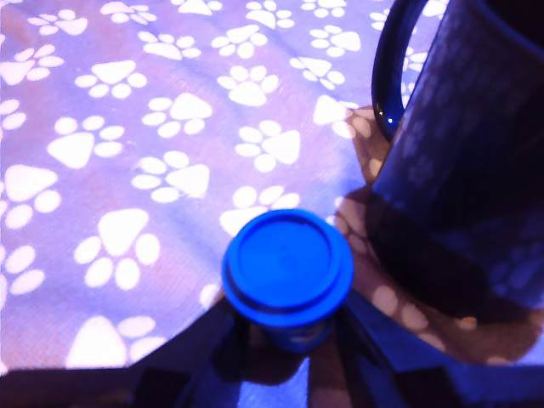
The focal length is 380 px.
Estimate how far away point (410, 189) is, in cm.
12.4
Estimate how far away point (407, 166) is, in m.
0.12
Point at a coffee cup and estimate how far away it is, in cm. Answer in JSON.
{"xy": [476, 170], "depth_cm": 9.8}
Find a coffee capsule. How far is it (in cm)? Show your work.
Pixel: (287, 266)
Endpoints: (250, 320), (333, 227)
Size in pixels = sqrt((333 - 250)^2 + (320 - 227)^2) = 125 px
Real size ≈ 3.1 cm
Depth = focal length * real size / size in pixels = 380 * 3.1 / 125 = 9.4 cm
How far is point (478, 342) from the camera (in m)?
0.14
